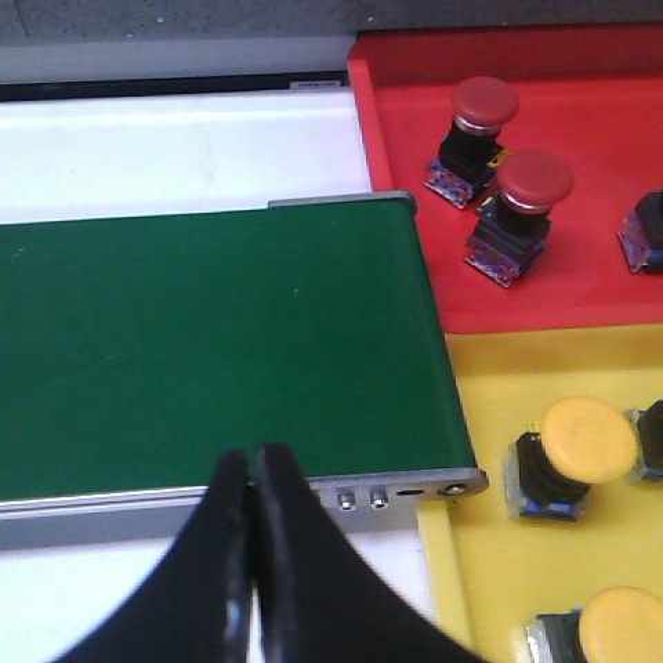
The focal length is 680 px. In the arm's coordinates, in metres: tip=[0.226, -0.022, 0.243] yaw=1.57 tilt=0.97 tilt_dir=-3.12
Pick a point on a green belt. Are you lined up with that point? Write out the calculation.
Green belt: at (116, 359)
Going straight down, the gripper lands at: (284, 658)
Gap right in the picture ≈ -0.072 m
Gap up in the picture ≈ 0.124 m
Picture right, in the arm's axes = (cos(yaw), sin(yaw)) = (cos(1.57), sin(1.57)) = (0.001, 1.000)
Picture up, in the arm's axes = (-sin(yaw), cos(yaw)) = (-1.000, 0.001)
Move = gap right × picture right + gap up × picture up = -0.072 × (0.001, 1.000) + 0.124 × (-1.000, 0.001) = (-0.124, -0.072) m
Goal = tip + move = (0.226, -0.022) + (-0.124, -0.072) = (0.102, -0.094) m
Distance to move = √((-0.124)² + (-0.072)²) = 0.143 m
Lined up (within 0.02 m)? 0.143 ≥ 0.02, so no
